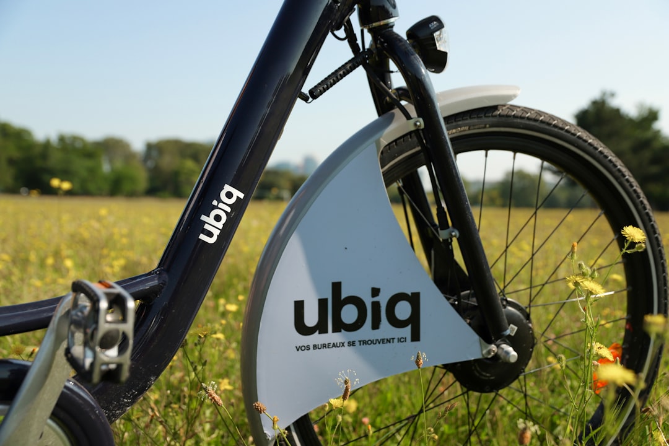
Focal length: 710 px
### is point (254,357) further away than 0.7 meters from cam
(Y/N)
Y

